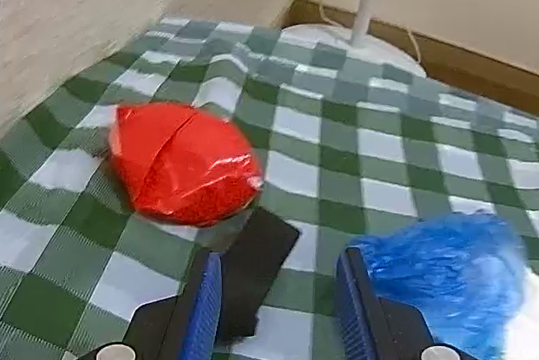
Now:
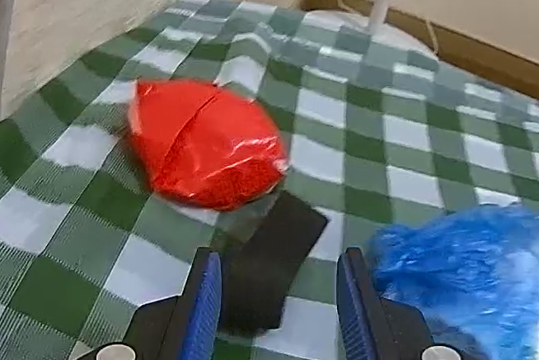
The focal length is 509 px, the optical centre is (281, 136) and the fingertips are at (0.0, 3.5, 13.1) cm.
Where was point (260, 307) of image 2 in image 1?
[236, 318]
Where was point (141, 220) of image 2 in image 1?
[123, 238]
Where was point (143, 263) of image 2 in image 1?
[128, 279]
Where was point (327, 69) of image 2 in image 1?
[303, 86]
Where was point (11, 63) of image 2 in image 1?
out of view
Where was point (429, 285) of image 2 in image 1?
[396, 291]
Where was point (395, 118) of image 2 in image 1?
[369, 131]
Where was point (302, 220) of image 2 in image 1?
[276, 234]
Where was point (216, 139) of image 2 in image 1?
[193, 158]
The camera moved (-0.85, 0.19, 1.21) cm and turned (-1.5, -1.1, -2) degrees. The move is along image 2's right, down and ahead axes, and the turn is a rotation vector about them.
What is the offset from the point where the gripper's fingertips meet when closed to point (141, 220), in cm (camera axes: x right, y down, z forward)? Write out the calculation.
Same point in image 1: (123, 238)
Lens distortion: too large to triangulate
Estimated depth: about 20.7 cm
Right of the camera: about -5.9 cm
Down from the camera: about 3.5 cm
Offset = (right, down, depth) - fingertips = (-5.9, 3.5, 20.7) - (0.0, 3.5, 13.1) = (-5.9, 0.0, 7.6) cm
Between the fingers? no
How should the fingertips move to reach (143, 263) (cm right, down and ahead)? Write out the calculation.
Same point in image 1: (128, 279)
Lens distortion: too large to triangulate
Estimated depth: about 19.0 cm
Right of the camera: about -5.4 cm
Down from the camera: about 5.0 cm
Offset = (right, down, depth) - fingertips = (-5.4, 5.0, 19.0) - (0.0, 3.5, 13.1) = (-5.4, 1.5, 5.9) cm
Between the fingers? no
